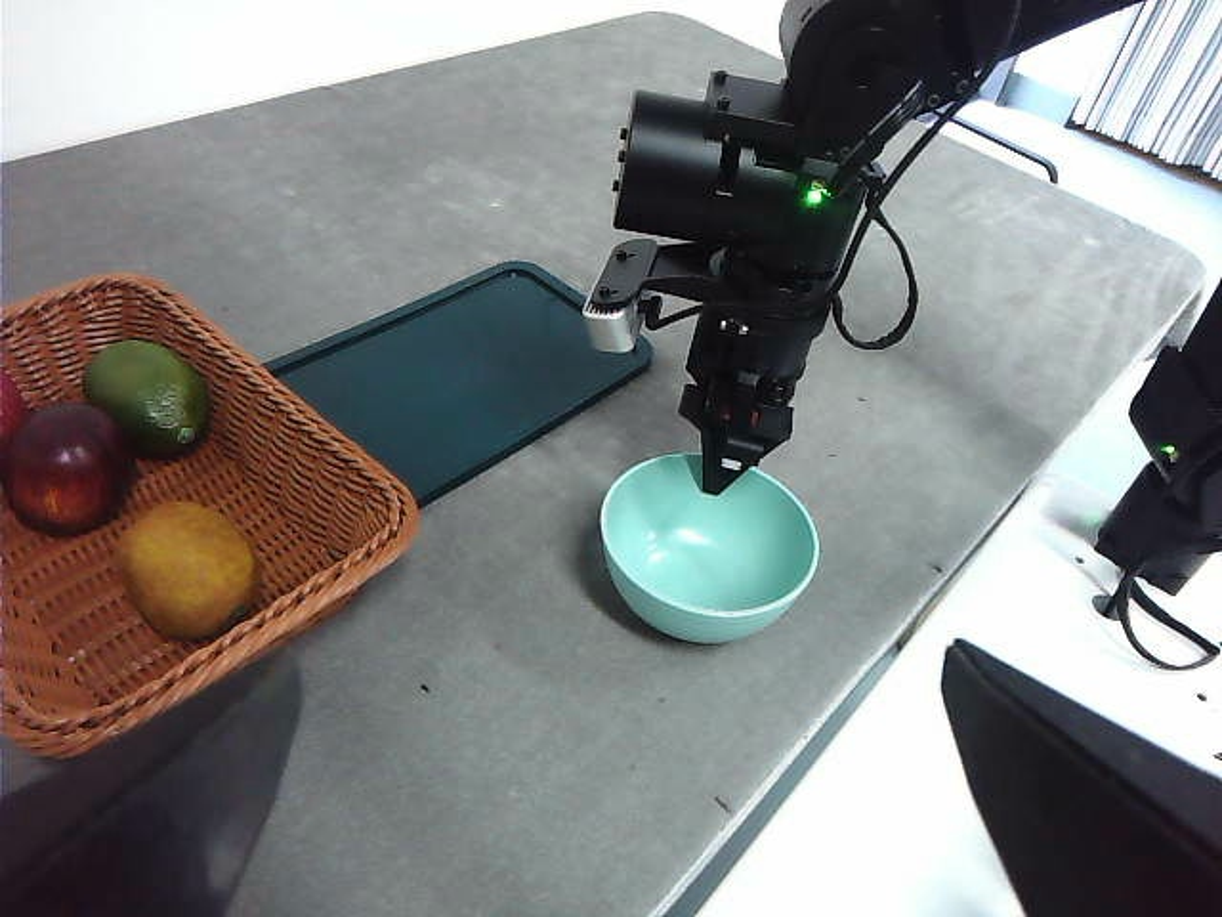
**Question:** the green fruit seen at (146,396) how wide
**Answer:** Approx. 0.047 meters

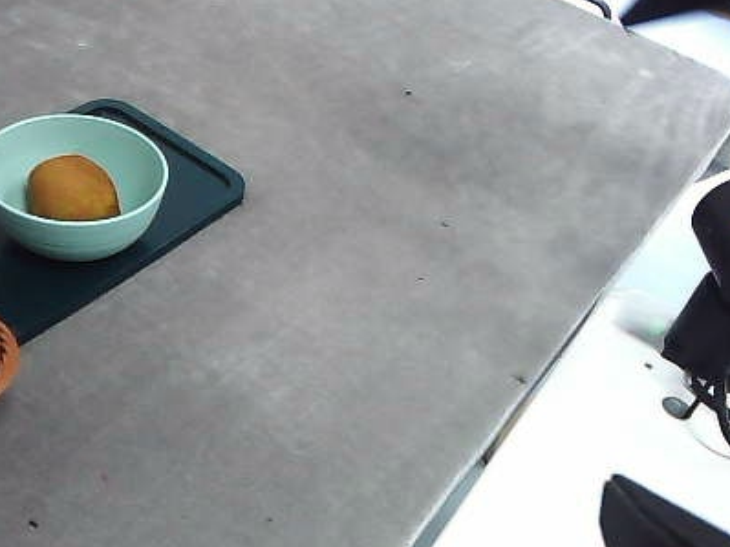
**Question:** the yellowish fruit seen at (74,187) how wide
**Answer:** Approx. 0.057 meters

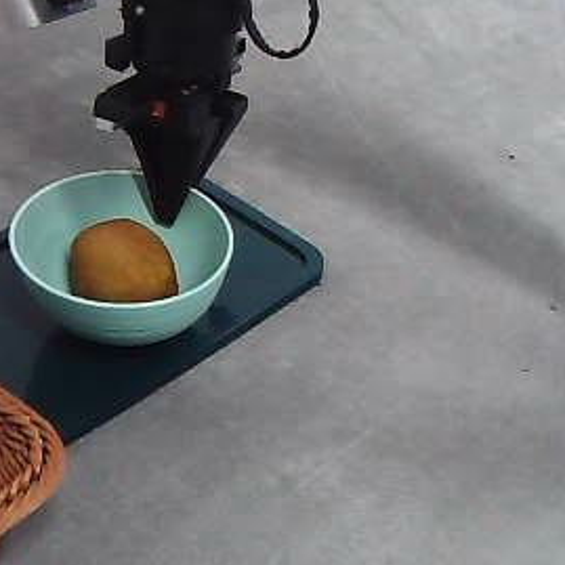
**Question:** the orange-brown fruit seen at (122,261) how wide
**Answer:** Approx. 0.057 meters

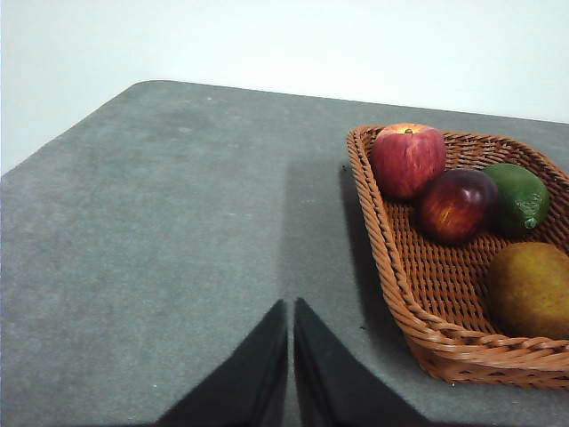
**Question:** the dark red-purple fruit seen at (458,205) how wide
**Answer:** Approx. 0.056 meters

